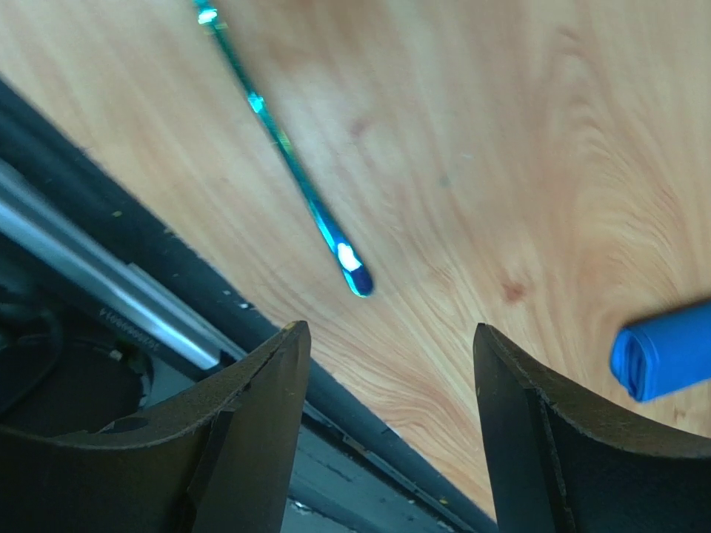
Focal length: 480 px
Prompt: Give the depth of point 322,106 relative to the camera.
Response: 17.8 centimetres

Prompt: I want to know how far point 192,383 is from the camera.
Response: 25.4 centimetres

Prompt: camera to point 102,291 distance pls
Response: 22.0 centimetres

